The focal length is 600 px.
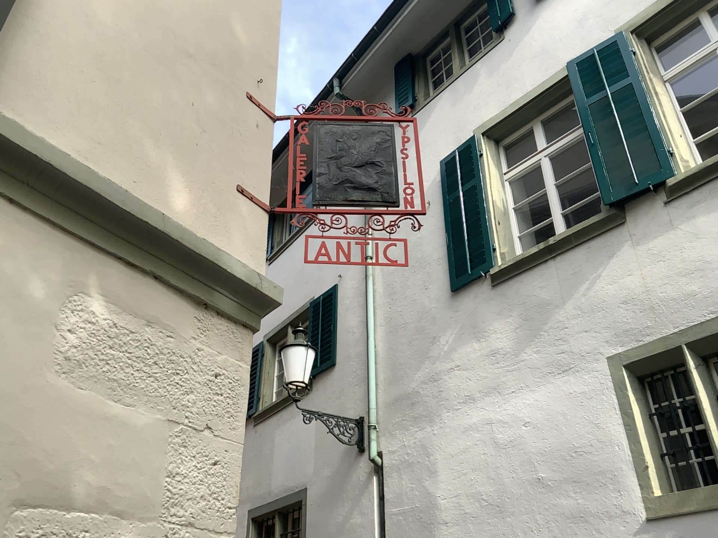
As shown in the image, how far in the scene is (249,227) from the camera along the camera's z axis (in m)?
2.52

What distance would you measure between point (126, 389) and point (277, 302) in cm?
76

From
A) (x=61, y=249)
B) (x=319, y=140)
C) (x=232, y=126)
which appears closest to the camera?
(x=61, y=249)

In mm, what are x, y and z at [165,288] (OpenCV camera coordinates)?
(-632, 65, 2018)

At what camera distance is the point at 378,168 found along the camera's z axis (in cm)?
279

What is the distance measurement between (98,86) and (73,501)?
1.34 meters

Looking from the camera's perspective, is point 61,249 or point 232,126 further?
point 232,126

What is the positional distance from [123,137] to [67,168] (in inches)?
15.0

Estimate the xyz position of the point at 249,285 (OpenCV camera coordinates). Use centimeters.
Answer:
(-40, 6, 231)

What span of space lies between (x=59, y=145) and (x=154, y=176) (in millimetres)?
359

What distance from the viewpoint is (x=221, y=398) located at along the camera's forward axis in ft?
6.86

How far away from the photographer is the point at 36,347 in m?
1.58

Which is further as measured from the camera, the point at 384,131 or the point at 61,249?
the point at 384,131

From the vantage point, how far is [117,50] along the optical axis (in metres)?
2.19

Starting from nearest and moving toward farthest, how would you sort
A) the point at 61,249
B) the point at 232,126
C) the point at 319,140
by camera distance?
the point at 61,249
the point at 232,126
the point at 319,140

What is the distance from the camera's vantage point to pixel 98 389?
170 centimetres

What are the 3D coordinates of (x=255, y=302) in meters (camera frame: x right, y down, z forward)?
(-0.38, 0.13, 2.34)

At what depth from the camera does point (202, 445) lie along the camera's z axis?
1948 mm

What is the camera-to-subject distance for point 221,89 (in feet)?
8.80

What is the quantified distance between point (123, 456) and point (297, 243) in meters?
1.17

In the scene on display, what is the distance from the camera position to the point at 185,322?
2.05 m

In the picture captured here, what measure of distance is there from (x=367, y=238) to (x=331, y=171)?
1.31 feet

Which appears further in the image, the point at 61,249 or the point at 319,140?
the point at 319,140
